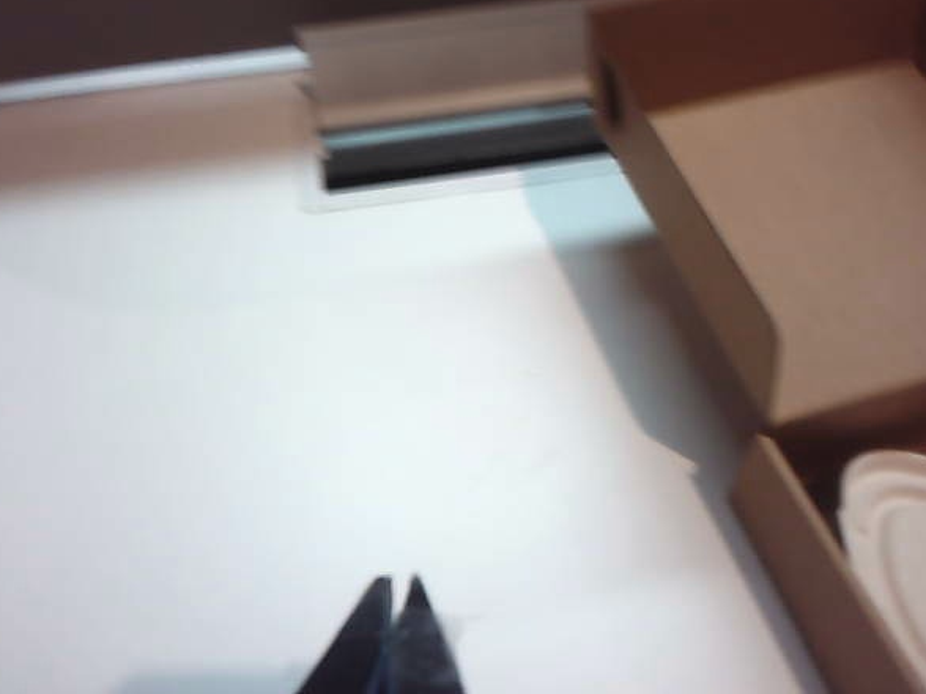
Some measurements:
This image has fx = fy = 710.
the lid @ (778, 115) lateral position vs fingertips (centimeters; use signs: + is left)	-17.4
the lid @ (778, 115) forward separation from the jaw tips along the gripper's pointing direction (centimeters)	33.0
